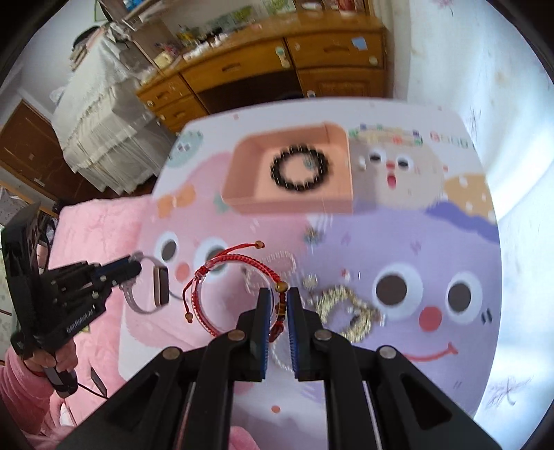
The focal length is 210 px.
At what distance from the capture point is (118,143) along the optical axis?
3.345 ft

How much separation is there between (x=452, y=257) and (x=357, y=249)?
0.136 metres

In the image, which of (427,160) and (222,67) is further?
(222,67)

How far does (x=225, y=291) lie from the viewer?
0.289m

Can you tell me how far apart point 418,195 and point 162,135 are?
1.395 m

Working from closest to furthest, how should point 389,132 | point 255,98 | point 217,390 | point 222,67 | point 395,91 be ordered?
point 217,390 < point 389,132 < point 395,91 < point 222,67 < point 255,98

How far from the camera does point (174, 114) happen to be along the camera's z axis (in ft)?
3.018

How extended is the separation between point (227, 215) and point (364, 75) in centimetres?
73.5

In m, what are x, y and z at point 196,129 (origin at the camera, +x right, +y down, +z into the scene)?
(-0.206, -0.275, 0.455)

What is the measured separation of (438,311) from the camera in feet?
0.634

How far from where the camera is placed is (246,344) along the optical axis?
0.074 m

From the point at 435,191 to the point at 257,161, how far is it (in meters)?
0.289

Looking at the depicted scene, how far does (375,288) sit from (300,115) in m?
0.335

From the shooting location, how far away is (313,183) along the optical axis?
11.39 inches

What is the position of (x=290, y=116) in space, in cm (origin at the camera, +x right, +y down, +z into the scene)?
(2.5, -23.8, 36.6)

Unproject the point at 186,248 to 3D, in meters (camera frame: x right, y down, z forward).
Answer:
(-0.156, 0.016, 0.338)

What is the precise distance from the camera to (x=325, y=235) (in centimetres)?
27.1

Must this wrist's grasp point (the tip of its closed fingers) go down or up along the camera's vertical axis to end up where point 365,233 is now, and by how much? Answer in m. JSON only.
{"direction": "up", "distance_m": 0.044}

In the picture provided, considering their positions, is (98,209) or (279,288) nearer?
(279,288)

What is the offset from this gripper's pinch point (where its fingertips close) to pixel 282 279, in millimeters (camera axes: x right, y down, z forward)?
(4, 16, 142)

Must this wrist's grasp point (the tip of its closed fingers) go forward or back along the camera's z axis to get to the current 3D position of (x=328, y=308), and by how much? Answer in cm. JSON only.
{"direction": "forward", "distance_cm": 10.9}

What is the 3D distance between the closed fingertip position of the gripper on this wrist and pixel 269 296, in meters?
0.019

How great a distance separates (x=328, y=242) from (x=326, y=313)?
0.089 meters

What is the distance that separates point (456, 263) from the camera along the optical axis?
20.1 centimetres

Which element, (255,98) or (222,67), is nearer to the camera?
(222,67)

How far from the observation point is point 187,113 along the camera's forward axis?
2.992ft

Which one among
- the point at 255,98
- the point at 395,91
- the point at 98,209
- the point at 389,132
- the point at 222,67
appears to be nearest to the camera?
the point at 389,132
